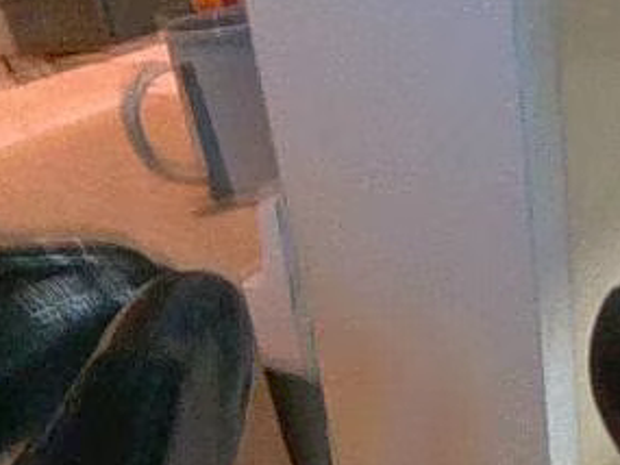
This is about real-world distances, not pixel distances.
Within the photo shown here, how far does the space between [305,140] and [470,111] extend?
64 mm

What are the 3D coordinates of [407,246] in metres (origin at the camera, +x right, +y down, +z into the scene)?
(0.028, 0.004, 0.251)

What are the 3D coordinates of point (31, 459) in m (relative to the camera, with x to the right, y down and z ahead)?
(-0.021, 0.017, 0.068)

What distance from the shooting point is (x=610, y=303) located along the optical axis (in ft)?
0.313

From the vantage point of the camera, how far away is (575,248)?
0.235 meters

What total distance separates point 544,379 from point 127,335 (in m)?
0.171

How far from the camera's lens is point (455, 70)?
215mm

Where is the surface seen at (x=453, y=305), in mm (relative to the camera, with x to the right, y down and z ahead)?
(41, 21, 246)

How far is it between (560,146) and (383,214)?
0.056 m

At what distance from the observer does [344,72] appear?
0.243 metres

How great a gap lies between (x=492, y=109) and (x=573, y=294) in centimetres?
6.0

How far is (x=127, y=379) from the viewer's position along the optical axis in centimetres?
7.4

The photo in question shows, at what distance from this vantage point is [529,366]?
23.3 centimetres

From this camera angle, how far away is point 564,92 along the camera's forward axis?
21.8cm

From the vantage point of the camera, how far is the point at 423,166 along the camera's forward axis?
23.5cm

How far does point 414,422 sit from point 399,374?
1.7cm

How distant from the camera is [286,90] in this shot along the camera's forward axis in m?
0.264

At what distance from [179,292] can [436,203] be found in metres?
0.152
